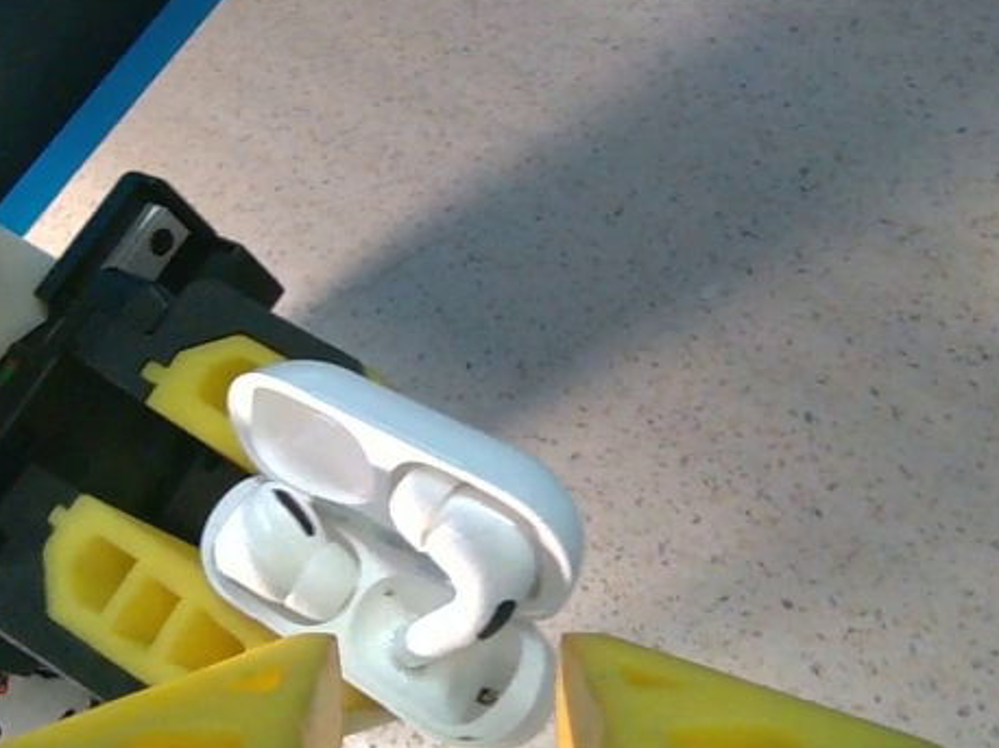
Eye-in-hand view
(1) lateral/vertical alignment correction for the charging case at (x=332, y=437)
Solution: Left by 1.6 centimeters, then up by 0.7 centimeters.
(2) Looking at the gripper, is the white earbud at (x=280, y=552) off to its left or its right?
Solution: Left.
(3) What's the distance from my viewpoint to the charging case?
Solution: 12.4 centimeters.
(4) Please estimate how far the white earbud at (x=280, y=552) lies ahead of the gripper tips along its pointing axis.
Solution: 3.1 centimeters.
